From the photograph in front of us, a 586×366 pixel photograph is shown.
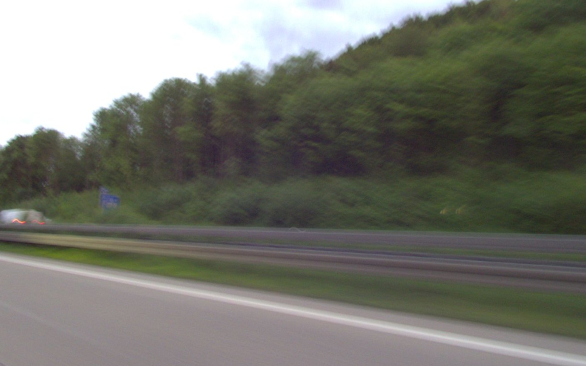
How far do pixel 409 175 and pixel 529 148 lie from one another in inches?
367

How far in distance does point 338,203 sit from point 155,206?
2727 cm

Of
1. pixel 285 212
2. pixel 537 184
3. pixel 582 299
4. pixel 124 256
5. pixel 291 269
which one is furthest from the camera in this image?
pixel 285 212

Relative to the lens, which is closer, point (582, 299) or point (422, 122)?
point (582, 299)

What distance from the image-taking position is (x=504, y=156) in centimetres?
3737

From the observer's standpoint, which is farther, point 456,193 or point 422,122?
point 422,122

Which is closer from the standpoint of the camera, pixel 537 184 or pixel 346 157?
pixel 537 184

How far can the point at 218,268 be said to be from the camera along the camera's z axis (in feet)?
33.1

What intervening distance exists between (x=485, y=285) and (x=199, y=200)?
45.5 meters

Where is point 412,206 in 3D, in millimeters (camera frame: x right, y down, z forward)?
(9227, 1846, 34027)

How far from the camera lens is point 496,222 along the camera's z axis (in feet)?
97.5

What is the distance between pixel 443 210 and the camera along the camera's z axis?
32199 millimetres

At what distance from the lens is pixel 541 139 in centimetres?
3417

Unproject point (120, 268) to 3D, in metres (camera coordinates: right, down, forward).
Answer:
(-4.79, 2.31, 11.31)

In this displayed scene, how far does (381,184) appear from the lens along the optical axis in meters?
38.4

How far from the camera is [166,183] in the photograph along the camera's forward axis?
209 ft

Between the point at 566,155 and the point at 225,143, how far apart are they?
46400 millimetres

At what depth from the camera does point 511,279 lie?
20.0 ft

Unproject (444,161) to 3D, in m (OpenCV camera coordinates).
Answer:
(13.09, -1.78, 38.28)

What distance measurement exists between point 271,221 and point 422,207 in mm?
14207

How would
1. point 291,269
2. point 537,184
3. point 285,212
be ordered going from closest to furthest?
point 291,269
point 537,184
point 285,212

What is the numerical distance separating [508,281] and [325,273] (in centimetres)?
374

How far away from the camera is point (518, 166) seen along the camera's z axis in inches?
1342
